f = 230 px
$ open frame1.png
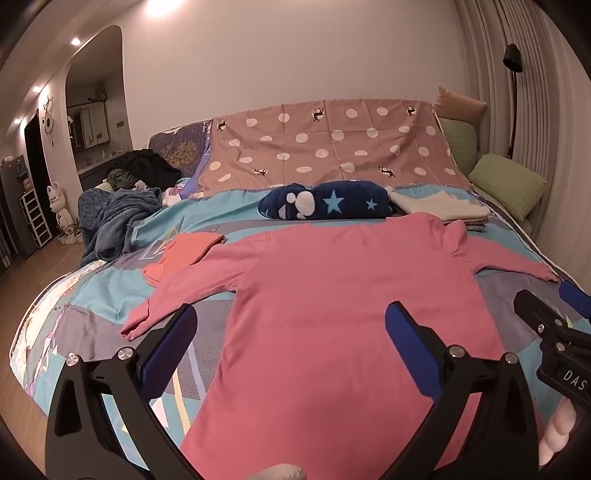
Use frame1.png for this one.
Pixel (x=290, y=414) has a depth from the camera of 0.171 m.
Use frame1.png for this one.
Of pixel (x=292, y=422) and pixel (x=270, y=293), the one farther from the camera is pixel (x=270, y=293).
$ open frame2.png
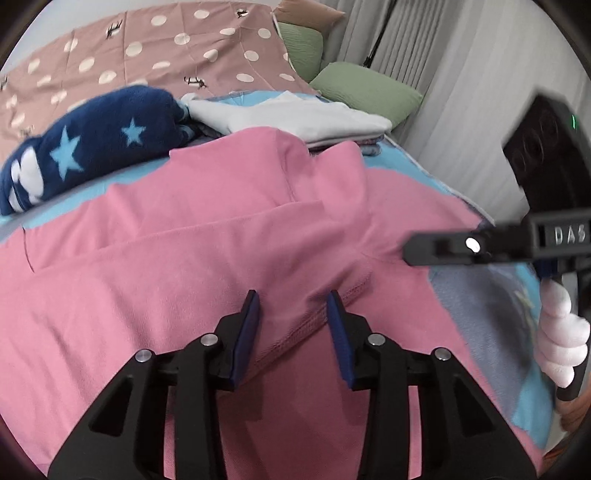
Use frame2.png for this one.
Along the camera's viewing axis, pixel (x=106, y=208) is 0.128 m out.
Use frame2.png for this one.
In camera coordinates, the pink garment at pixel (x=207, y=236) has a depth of 0.133 m.
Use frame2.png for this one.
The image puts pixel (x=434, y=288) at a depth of 0.149 m.
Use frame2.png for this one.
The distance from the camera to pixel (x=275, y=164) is 0.167 m.
